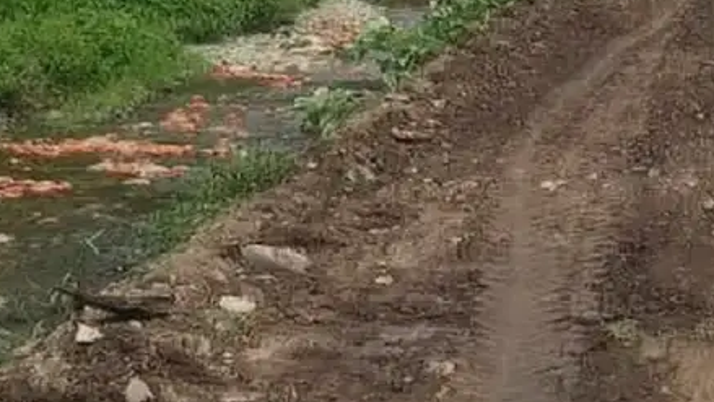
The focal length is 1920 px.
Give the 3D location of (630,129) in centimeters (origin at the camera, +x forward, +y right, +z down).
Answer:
(1280, 183, -48)

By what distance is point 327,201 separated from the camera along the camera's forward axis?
426 inches

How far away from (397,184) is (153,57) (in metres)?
6.73

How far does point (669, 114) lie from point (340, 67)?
5877mm

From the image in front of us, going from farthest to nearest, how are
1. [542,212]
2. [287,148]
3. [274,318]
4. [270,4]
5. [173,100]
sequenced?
[270,4] > [173,100] > [287,148] > [542,212] > [274,318]

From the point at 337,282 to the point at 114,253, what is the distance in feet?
6.68

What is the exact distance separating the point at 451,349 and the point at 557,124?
5.54 metres

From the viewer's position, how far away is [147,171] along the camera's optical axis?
13287 mm

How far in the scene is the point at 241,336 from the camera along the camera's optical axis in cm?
825

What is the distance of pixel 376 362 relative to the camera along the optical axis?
7.81 m

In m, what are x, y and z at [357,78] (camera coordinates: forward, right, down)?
(17.61, 0.00, -1.12)

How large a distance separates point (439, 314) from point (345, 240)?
63.0 inches

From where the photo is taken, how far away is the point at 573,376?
751 centimetres

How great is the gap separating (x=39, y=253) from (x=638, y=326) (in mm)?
4086

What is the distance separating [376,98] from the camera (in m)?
14.7

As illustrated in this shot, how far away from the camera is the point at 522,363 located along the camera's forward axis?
7.76m

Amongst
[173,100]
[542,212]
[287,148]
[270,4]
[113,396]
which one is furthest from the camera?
[270,4]

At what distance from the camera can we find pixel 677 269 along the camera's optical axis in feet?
29.4

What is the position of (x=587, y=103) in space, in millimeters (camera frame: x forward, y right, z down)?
(14010, 1692, -715)

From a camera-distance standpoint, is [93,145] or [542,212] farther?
[93,145]

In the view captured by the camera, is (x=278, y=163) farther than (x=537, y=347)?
Yes

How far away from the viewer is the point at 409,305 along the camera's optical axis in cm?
862

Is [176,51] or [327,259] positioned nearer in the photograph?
[327,259]
